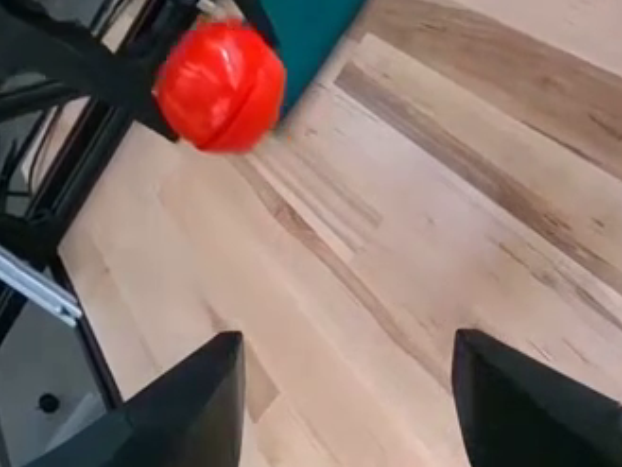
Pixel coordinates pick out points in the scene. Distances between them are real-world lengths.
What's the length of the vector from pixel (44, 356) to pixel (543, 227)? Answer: 0.564 m
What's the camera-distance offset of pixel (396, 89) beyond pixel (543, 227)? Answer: 0.090 m
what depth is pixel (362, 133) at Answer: 0.420 m
